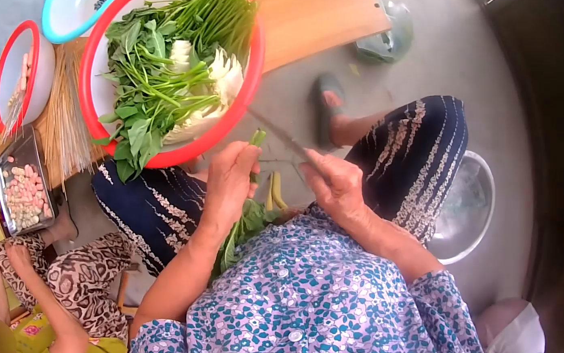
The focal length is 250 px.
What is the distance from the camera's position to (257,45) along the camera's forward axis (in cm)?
32.8

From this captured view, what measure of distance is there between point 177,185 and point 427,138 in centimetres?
45.8

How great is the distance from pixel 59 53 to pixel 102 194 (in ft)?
1.778

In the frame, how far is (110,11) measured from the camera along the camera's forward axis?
0.321m

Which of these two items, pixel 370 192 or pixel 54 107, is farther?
pixel 54 107

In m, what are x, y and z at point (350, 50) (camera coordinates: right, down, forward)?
(0.237, -0.400, 0.714)

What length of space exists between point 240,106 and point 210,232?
18.0cm

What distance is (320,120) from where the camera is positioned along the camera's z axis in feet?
2.326

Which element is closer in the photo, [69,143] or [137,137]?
[137,137]

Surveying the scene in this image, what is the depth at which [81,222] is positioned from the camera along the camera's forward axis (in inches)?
34.21

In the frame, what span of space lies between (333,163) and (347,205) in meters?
0.057

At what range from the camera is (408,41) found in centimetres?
53.9

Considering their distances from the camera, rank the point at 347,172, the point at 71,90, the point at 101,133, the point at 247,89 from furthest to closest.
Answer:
1. the point at 71,90
2. the point at 101,133
3. the point at 247,89
4. the point at 347,172

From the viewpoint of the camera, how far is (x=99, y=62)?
1.208 feet

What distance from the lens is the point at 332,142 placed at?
2.299 feet

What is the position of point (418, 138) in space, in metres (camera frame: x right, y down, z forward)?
(0.218, -0.056, 0.348)

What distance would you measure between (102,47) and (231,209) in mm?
439

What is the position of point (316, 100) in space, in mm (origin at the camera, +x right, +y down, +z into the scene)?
(107, -219, 701)

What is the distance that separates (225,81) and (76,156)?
19.66 inches

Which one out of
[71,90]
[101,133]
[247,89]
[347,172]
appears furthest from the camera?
[71,90]

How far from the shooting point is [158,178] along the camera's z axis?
1.397 feet

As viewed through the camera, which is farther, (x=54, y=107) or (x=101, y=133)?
(x=54, y=107)

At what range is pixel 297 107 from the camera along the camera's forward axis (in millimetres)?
751
